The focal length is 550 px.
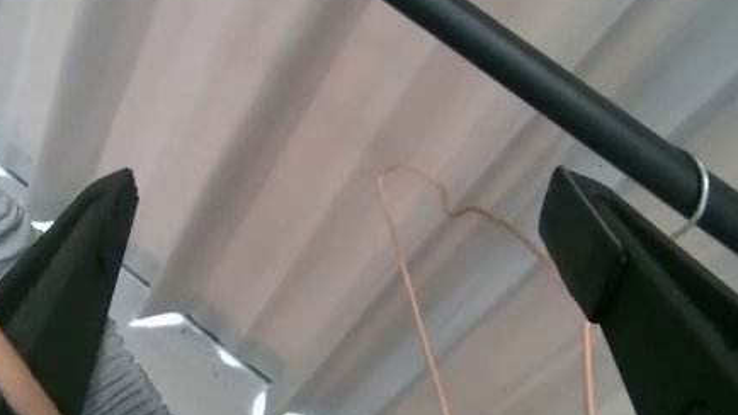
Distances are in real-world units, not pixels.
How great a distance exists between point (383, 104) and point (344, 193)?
20.5cm

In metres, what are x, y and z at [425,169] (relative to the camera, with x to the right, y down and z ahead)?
(0.104, -0.072, 1.079)

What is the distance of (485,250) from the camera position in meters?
1.07

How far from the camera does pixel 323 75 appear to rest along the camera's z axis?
42.18 inches

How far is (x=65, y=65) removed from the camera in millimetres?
1153

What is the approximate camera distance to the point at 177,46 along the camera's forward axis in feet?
3.74

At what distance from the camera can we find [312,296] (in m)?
1.27

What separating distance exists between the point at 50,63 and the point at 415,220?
3.114 feet

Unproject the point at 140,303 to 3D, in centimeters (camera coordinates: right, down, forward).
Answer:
(-59.4, 25.1, 137.4)

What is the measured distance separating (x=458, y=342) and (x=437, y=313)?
0.07m

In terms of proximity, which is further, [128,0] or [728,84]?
[128,0]

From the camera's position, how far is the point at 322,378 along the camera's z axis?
127.7cm

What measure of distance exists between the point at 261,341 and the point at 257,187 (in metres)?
0.41

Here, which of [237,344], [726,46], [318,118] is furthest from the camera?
[237,344]

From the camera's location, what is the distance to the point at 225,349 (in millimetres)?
1409

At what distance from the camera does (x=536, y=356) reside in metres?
1.15

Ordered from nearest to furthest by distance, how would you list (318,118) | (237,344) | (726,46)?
(726,46) < (318,118) < (237,344)

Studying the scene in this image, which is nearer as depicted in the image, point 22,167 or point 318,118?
point 318,118

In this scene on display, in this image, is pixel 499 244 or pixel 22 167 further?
pixel 22 167

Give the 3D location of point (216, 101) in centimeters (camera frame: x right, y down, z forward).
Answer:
(-32.8, -22.7, 115.3)

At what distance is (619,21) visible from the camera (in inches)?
35.05

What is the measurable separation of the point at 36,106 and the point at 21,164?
0.19 m

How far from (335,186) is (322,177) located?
3.4 centimetres
